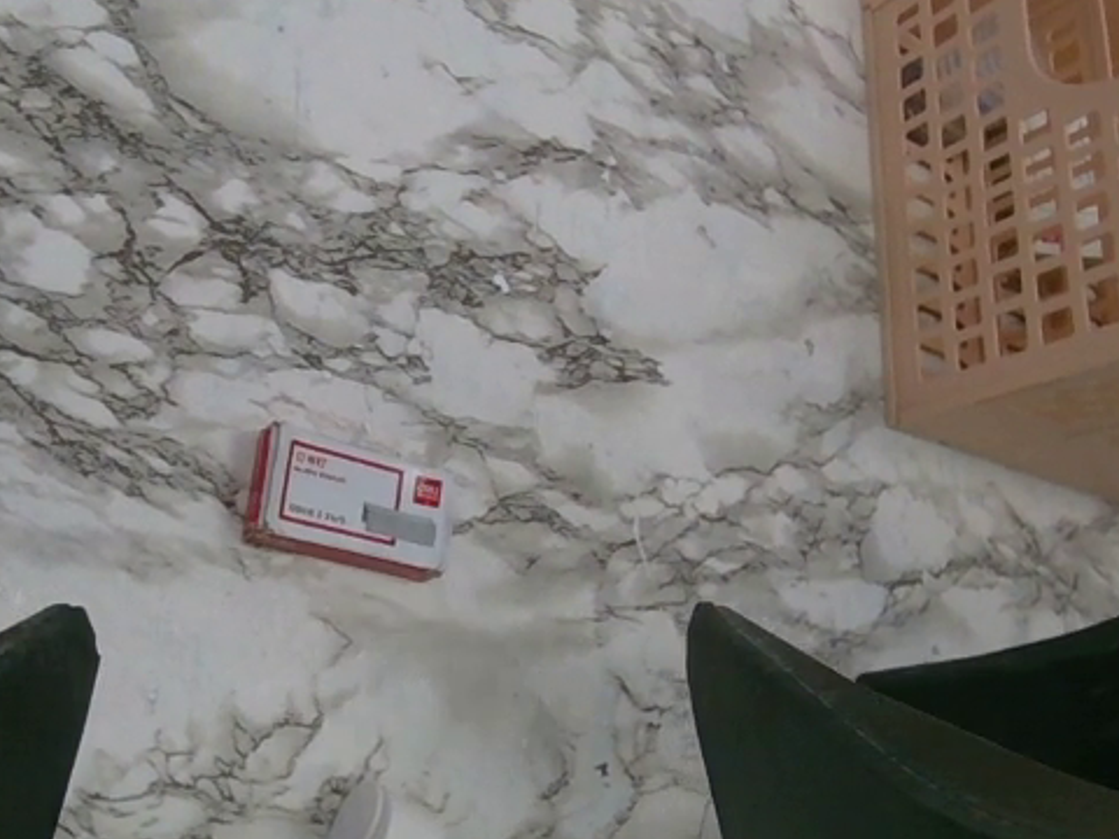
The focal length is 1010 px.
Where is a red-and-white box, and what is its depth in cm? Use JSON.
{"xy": [348, 509], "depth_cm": 33.3}
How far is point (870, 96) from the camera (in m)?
0.57
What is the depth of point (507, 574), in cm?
38.0
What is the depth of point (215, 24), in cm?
35.9
